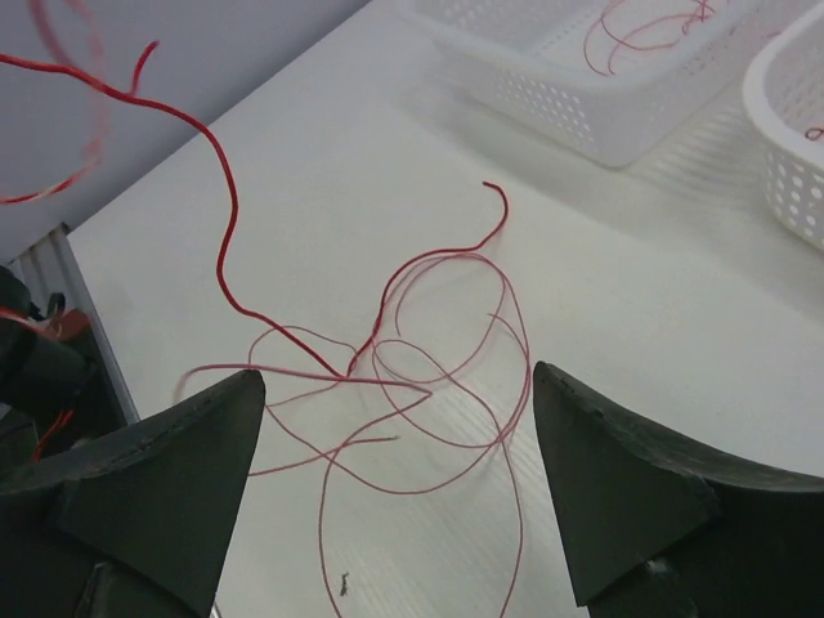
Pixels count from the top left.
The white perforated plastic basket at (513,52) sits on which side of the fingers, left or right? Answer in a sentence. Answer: With the gripper as reference, the white perforated plastic basket at (513,52) sits to the right.
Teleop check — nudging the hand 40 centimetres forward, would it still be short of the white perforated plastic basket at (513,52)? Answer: No
